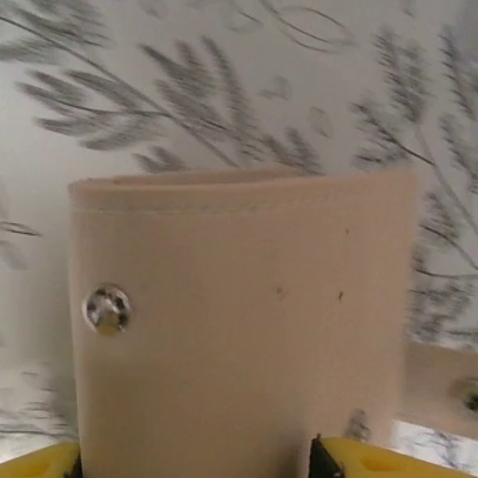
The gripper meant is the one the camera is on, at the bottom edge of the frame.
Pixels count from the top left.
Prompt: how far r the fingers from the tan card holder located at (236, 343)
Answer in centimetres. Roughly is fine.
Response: It's 3 centimetres.

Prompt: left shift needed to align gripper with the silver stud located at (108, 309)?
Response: yes

